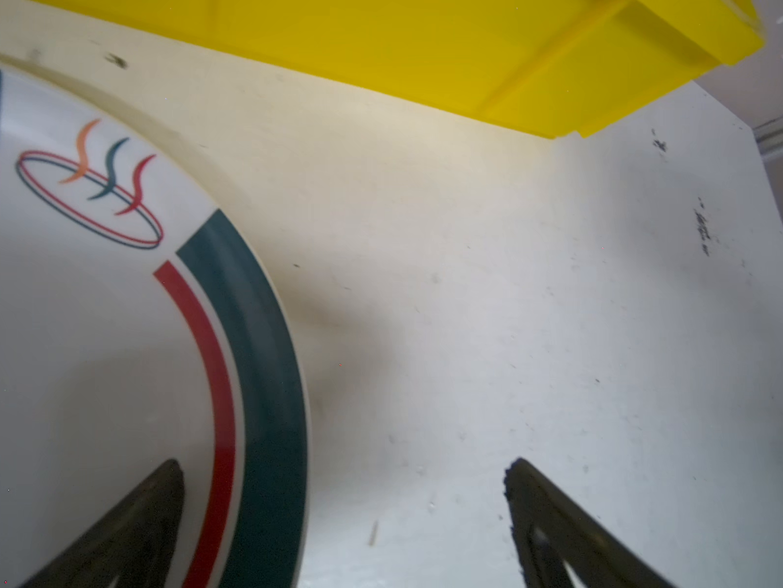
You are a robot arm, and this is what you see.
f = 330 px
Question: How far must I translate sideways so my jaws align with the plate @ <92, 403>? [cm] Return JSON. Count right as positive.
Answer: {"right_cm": -7.3}

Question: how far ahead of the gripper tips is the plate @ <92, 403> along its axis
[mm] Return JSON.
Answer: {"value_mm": 12}

